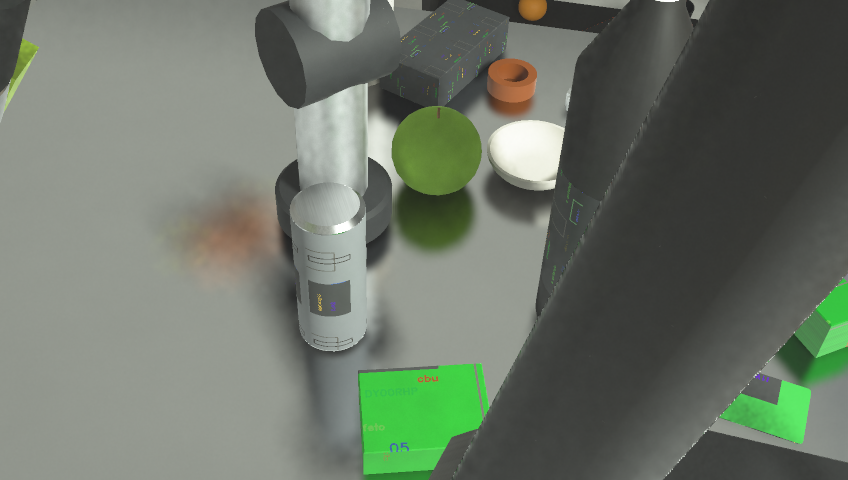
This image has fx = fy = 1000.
Input: what is distance of the box at 447,52 to the camera
A: 99.7 centimeters B: 56.6 centimeters
Output: A
Input: As seen in the photo, which lies farther from the camera: the bowl at 527,153 or point 417,441?
A: point 417,441 B: the bowl at 527,153
Output: B
Input: Give me the depth of point 441,154.
A: 168.8 centimeters B: 85.4 centimeters
Output: B
Input: Estimate depth: point 504,95.
A: 64.3 centimeters B: 157.2 centimeters C: 100.5 centimeters D: 41.1 centimeters
Output: C
Input: Where along the depth axis is point 166,83, counting from the camera?
A: 101.3 centimeters B: 30.5 centimeters C: 55.6 centimeters
Output: A
